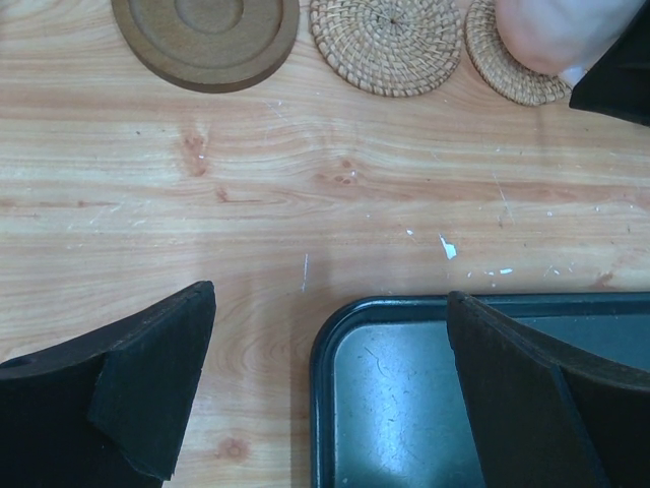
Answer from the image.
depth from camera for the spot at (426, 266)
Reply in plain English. The spot at (426, 266) appears at a camera distance of 249 millimeters.
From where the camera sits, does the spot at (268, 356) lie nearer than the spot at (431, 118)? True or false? true
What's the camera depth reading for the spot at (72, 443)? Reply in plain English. Measured from the camera, the spot at (72, 443) is 70 millimeters away.
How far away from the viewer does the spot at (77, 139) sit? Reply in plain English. Measured from the camera, the spot at (77, 139) is 223 millimeters away.
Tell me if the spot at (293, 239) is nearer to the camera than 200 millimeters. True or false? false
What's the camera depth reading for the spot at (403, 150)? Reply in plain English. The depth at the spot at (403, 150) is 258 millimeters.
